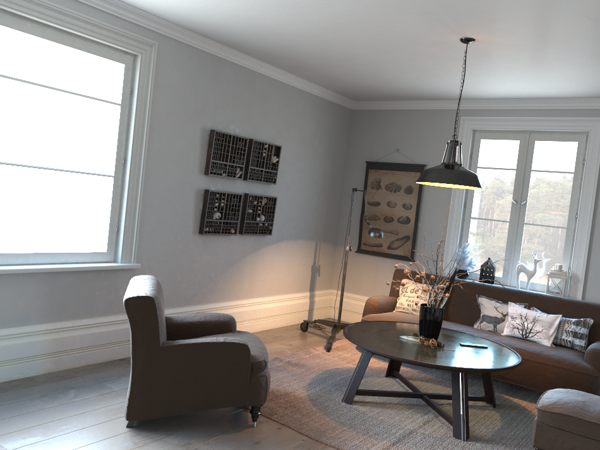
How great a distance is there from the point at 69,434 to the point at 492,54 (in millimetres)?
3954

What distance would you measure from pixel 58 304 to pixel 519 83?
4.38 m

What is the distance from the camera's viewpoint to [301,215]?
644 centimetres

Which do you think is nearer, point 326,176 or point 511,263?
point 511,263

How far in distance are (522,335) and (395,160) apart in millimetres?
2637

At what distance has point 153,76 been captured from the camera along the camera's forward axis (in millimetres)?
4476

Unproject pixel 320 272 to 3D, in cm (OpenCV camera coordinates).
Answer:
(25, 59, 692)

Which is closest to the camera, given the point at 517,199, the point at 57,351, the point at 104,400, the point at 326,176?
the point at 104,400

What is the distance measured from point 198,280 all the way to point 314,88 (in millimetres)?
2567

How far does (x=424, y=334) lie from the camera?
13.7 feet

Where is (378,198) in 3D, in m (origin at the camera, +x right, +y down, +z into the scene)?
(0.94, -0.32, 6.79)

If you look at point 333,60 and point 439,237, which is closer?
point 333,60

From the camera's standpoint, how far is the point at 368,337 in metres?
4.14

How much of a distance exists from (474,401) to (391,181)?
2.99m

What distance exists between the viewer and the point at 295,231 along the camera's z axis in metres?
6.39

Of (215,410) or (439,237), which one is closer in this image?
(215,410)

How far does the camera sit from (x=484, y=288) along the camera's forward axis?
5.47m

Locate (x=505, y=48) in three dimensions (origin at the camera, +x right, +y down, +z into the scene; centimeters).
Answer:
(154, -132, 421)

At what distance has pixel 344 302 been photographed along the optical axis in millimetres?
7009

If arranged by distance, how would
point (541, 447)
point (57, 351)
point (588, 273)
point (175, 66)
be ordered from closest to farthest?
point (541, 447) < point (57, 351) < point (175, 66) < point (588, 273)

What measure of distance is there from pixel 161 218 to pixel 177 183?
347 millimetres

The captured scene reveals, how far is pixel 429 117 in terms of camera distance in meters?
6.48

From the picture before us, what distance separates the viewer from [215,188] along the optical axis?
525cm
